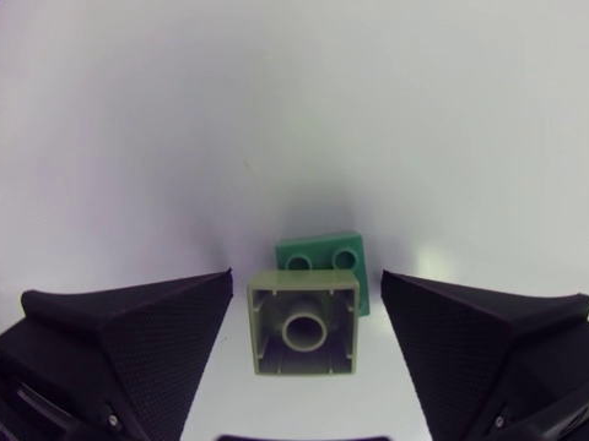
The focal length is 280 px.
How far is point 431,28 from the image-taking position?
106 millimetres

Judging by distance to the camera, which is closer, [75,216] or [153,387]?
[153,387]

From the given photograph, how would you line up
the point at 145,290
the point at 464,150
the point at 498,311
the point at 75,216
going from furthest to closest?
the point at 75,216 → the point at 464,150 → the point at 145,290 → the point at 498,311

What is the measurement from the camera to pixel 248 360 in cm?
12.4

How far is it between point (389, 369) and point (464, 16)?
0.647 feet

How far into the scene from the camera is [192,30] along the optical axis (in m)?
0.116

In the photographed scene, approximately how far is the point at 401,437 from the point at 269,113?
0.639 ft

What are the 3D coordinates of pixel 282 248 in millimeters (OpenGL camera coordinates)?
(-5, -11, -110)

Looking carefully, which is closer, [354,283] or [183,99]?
[354,283]

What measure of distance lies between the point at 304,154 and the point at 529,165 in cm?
12.1

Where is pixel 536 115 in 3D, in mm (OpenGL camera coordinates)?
(137, 58, -105)

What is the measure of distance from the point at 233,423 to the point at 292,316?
0.101 m

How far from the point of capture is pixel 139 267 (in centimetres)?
12.7

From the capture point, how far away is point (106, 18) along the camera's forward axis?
119 mm

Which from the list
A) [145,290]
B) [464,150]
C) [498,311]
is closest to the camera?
[498,311]

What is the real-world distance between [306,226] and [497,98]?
12.0cm

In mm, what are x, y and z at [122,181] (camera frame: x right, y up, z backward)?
(-91, 19, -126)

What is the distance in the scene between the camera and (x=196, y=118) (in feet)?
0.387

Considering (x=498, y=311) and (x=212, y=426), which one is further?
(x=212, y=426)

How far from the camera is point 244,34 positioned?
114mm

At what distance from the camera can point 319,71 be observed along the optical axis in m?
0.113

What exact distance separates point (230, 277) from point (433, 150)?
10.5 cm

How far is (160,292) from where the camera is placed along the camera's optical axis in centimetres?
6.7
